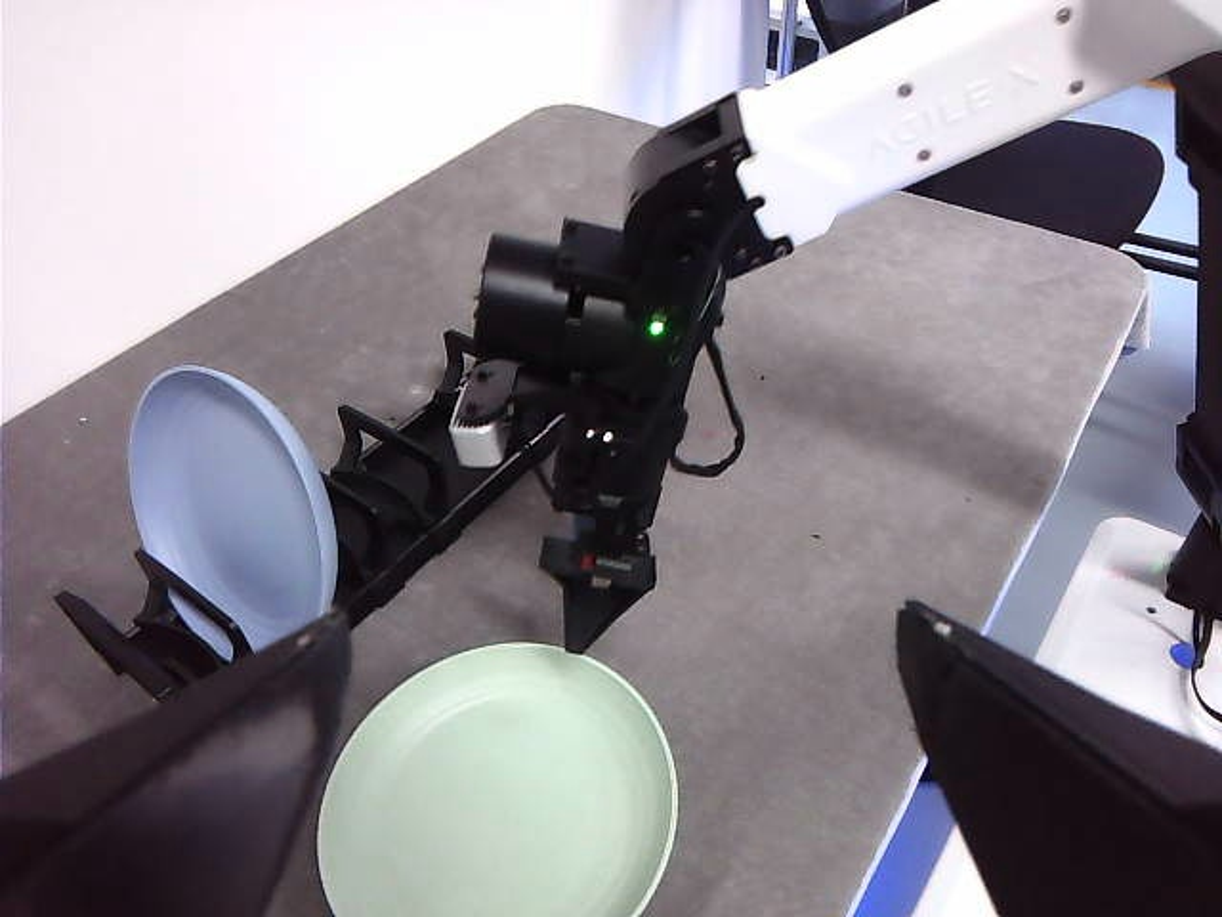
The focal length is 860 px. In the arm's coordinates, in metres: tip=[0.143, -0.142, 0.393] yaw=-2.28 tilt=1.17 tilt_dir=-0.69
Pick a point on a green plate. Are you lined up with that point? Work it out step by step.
Green plate: at (497, 784)
Spot straight below the gripper: below the picture
Offset right in the picture ≈ -0.099 m
Offset up in the picture ≈ 0.167 m
Picture right, in the arm's axes = (cos(yaw), sin(yaw)) = (cos(-2.28), sin(-2.28)) = (-0.651, -0.759)
Picture up, in the arm's axes = (-sin(yaw), cos(yaw)) = (0.759, -0.651)
Move = offset right × picture right + offset up × picture up = -0.099 × (-0.651, -0.759) + 0.167 × (0.759, -0.651) = (0.191, -0.034) m
New position = tip + move = (0.143, -0.142) + (0.191, -0.034) = (0.334, -0.176) m
Length of the move = √(0.191² + (-0.034)²) = 0.194 m
Lined up (within 0.02 m)? 0.194 ≥ 0.02, so no
